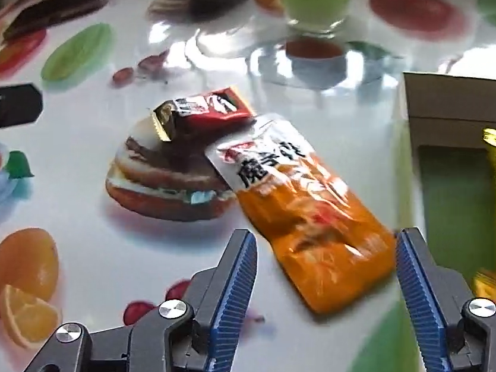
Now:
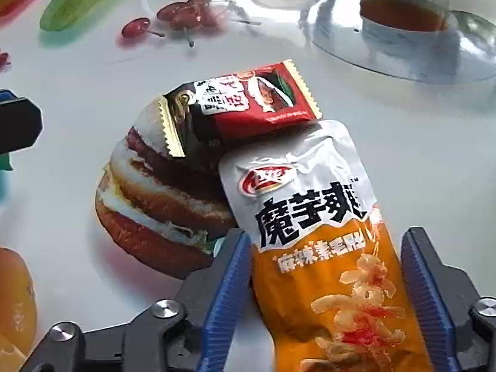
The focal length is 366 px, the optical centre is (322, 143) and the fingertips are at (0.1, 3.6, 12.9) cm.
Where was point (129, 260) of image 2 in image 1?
[133, 215]
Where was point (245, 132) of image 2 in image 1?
[208, 126]
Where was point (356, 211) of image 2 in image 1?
[300, 155]
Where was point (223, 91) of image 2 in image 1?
[192, 103]
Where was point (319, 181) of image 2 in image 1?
[273, 144]
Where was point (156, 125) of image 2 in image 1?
[147, 131]
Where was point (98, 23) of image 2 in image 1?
[92, 73]
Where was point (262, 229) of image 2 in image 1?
[244, 178]
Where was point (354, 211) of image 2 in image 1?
[299, 155]
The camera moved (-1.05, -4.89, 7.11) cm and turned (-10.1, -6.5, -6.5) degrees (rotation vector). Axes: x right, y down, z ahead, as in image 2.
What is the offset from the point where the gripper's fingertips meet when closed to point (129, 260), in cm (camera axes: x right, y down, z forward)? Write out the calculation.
In image 1: (133, 215)
Lens distortion: large, but it mostly cancels out here
Without the rotation = (133, 215) rotated by (10.1, 6.5, 6.5) degrees = (182, 130)
Disparity in y = 130 − 260 = -130 px
Pixels from centre = 130 − 143 = -13 px
Depth = (focal length × move down − pixels from centre × move ahead) ÷ disparity = (366 × (-4.89) − (-13) × 7.11) ÷ (-130) = (-1789.74 − (-92.43)) ÷ (-130) = -1697.31 ÷ (-130) = 13.1 cm
Right of the camera ≈ -8.0 cm
Down from the camera ≈ 4.9 cm
Offset = (right, down, depth) − fingertips = (-8.0, 4.9, 13.1) − (0.1, 3.6, 12.9) = (-8.1, 1.3, 0.2) cm
Between the fingers? no
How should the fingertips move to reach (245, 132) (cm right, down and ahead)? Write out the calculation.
In image 1: (208, 126)
Lens distortion: small
Without the rotation = (208, 126) rotated by (10.1, 6.5, 6.5) degrees = (256, 51)
Disparity in y = 51 − 132 = -81 px
Pixels from centre = 51 − 143 = -92 px
Depth = (focal length × move down − pixels from centre × move ahead) ÷ disparity = (366 × (-4.89) − (-92) × 7.11) ÷ (-81) = (-1789.74 − (-654.12)) ÷ (-81) = -1135.62 ÷ (-81) = 14.0 cm
Right of the camera = (x − centre x) × depth ÷ focal length = (245 − 322) × 14.0 ÷ 366 = -2.9 cm
Down from the camera = (y − centre y) × depth ÷ focal length = (132 − 143) × 14.0 ÷ 366 = -0.4 cm
Offset = (right, down, depth) − fingertips = (-2.9, -0.4, 14.0) − (0.1, 3.6, 12.9) = (-3.0, -4.0, 1.1) cm
Between the fingers? no
